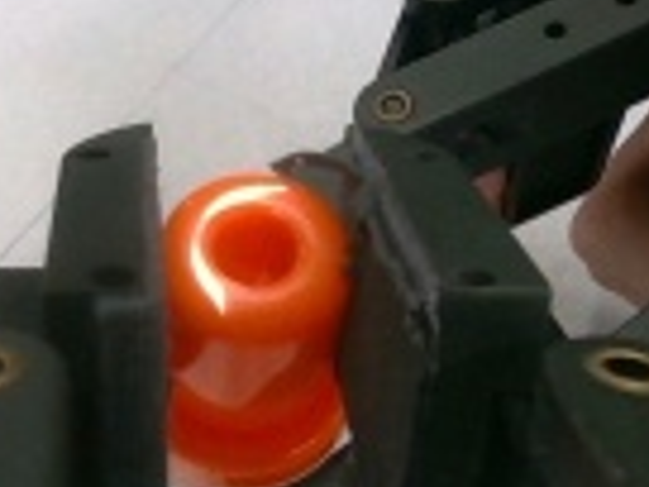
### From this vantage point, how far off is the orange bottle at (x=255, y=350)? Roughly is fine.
About 4 in from the camera.

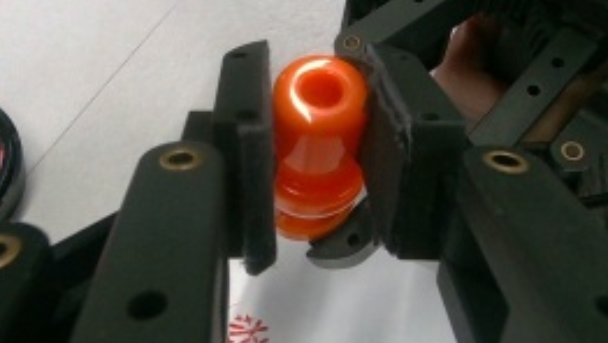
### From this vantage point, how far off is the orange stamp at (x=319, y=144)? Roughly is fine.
About 4 in from the camera.

